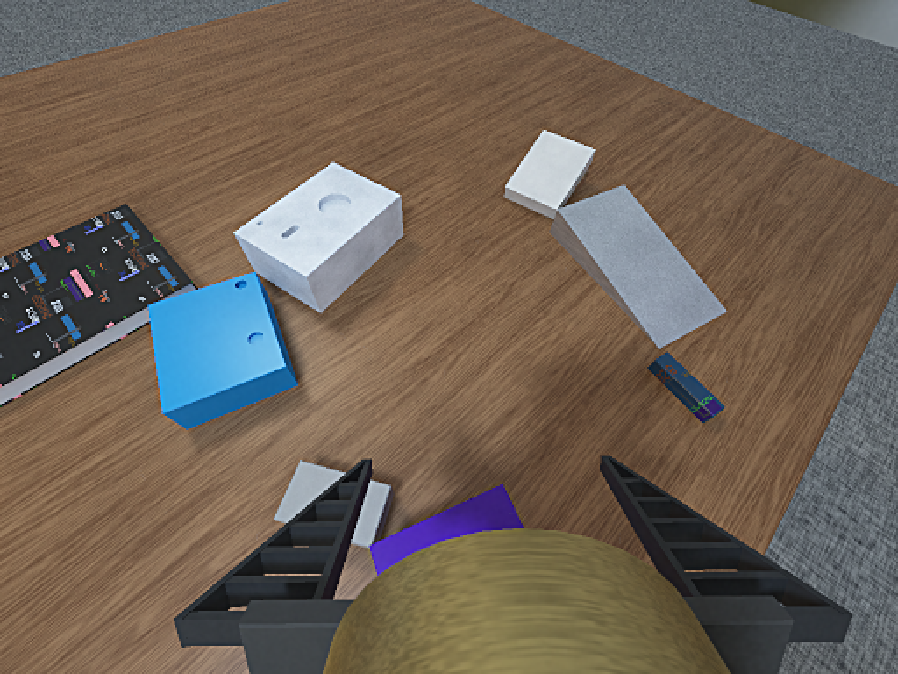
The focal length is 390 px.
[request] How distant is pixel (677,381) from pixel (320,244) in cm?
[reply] 34.4
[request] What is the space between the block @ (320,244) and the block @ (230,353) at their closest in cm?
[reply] 1.3
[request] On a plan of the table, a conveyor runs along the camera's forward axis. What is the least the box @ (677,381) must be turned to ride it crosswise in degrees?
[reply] 57
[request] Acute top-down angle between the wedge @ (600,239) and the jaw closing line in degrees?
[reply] 62
